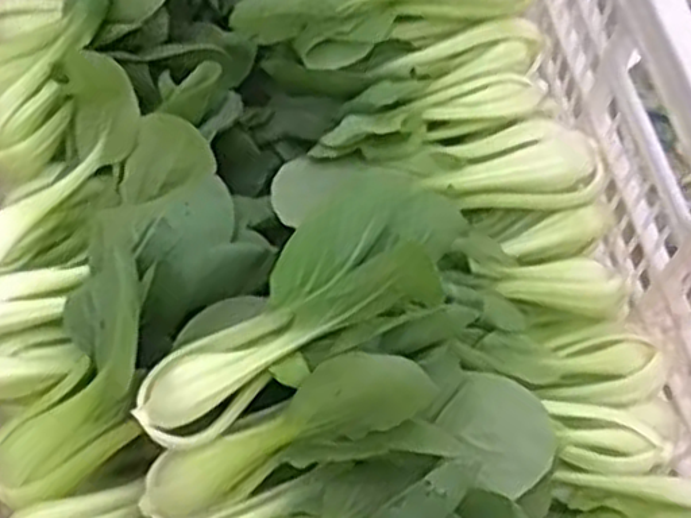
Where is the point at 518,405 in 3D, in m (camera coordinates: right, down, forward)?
(0.087, 0.074, 0.489)

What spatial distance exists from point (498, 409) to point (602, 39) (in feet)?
0.694

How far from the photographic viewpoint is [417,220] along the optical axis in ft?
1.609

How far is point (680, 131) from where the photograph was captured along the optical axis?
1.549ft

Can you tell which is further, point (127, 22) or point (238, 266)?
point (127, 22)

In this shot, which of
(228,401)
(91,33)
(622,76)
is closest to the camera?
(228,401)

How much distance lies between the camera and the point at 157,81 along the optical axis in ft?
1.898

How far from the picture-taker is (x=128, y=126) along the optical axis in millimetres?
564

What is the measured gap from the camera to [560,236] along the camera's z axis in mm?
566

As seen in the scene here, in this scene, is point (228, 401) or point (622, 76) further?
point (622, 76)

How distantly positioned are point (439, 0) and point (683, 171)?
193 millimetres

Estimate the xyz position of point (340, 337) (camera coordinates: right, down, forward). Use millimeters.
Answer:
(-2, 38, 469)

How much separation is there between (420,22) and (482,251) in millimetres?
157

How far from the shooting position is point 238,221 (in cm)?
53.4

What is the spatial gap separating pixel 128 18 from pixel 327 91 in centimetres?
12.9

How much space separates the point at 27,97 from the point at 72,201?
0.271ft

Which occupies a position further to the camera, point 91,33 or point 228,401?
point 91,33

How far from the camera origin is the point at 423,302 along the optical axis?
1.530 ft

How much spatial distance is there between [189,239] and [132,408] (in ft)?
0.311

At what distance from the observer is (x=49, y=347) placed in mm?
529

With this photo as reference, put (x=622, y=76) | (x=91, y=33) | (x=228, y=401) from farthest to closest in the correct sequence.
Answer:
1. (x=91, y=33)
2. (x=622, y=76)
3. (x=228, y=401)

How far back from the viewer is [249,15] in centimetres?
54.5

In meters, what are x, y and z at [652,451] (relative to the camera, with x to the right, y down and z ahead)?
(0.158, 0.099, 0.501)
